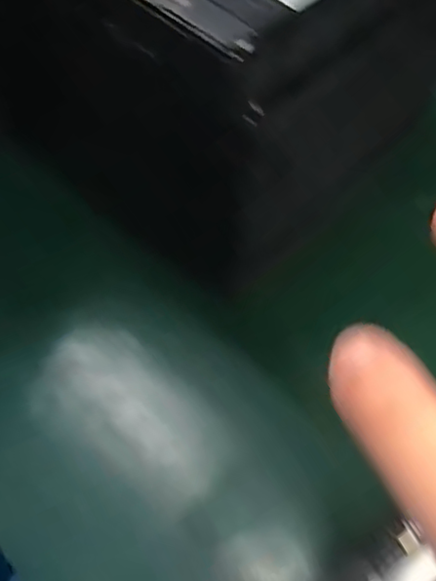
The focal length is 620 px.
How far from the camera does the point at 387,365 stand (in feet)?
0.47

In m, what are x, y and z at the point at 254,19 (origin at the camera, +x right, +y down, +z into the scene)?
(0.016, -0.115, 0.259)

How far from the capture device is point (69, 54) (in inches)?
13.48

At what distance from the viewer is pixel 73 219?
42.8cm

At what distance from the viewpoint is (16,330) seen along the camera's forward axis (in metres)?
0.47

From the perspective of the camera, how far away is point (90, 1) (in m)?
0.29

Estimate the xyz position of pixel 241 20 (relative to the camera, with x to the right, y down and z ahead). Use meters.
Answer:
(0.010, -0.112, 0.256)

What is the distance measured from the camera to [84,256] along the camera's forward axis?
1.460 ft

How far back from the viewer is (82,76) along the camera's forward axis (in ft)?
1.15

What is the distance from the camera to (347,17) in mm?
293

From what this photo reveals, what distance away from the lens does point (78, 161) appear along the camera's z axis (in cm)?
39.8
